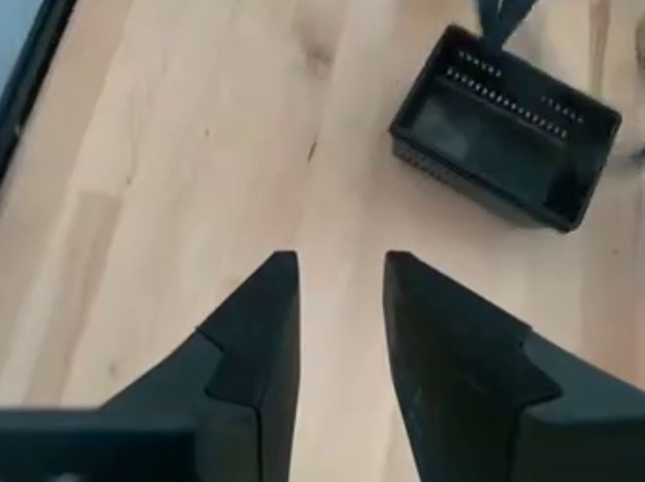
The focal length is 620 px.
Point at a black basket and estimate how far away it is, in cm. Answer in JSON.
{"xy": [498, 130], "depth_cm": 53.8}
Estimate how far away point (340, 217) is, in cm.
50.3
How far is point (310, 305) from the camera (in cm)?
47.6
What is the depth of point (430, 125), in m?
0.53
